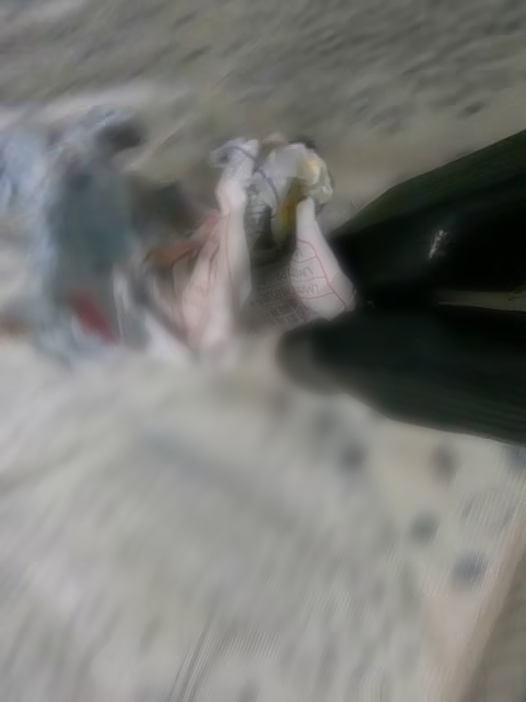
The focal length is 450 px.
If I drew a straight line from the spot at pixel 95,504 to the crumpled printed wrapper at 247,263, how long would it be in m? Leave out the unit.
0.117
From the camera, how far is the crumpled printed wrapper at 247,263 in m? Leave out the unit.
0.069
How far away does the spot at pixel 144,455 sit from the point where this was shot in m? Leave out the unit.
0.142
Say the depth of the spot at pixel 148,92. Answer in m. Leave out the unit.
0.166
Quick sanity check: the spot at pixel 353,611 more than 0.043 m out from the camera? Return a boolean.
true
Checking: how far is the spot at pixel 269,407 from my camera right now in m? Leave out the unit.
0.121
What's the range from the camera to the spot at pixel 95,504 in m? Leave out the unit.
0.150
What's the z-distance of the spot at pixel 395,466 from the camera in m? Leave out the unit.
0.103
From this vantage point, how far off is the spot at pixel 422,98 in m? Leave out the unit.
0.111
